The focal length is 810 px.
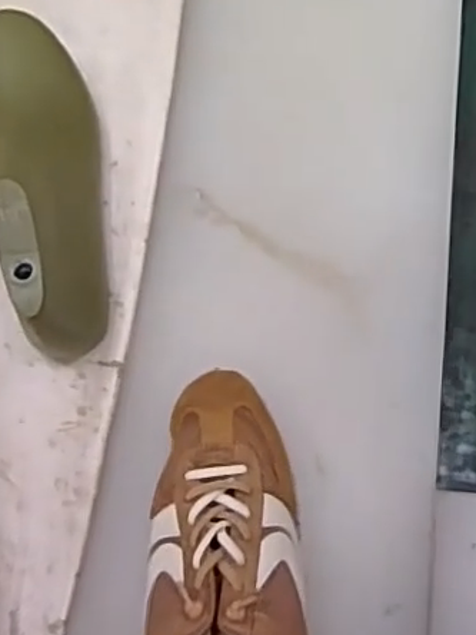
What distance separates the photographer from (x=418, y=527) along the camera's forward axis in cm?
55.2

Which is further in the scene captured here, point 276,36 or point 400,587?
point 276,36

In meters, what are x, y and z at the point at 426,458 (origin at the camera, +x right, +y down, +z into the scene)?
(0.134, 0.100, 0.565)

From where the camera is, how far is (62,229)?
0.551 m

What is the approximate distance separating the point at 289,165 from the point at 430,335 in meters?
0.173

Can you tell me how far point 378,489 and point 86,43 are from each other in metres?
0.418

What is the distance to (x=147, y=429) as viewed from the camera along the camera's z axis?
57.4 cm

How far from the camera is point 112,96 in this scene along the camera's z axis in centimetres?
64.8

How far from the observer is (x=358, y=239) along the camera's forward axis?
2.013 ft

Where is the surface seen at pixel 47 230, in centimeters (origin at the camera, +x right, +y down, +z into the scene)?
(-12.0, -5.6, 53.7)

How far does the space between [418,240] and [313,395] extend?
0.471ft

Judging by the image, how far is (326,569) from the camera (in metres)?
0.543

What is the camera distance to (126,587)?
545 millimetres

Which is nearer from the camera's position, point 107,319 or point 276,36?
point 107,319

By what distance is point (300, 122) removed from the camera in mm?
643

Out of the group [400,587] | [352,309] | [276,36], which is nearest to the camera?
[400,587]

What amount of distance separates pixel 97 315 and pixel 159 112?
177 mm

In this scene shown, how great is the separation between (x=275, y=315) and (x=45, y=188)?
183 mm

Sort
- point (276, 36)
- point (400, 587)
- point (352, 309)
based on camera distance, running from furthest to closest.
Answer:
1. point (276, 36)
2. point (352, 309)
3. point (400, 587)

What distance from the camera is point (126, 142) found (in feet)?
2.091

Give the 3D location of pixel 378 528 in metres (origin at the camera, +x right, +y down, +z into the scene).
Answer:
(0.097, 0.145, 0.553)

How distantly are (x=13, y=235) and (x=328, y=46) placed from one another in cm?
30.4

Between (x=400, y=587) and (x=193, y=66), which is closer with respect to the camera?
(x=400, y=587)
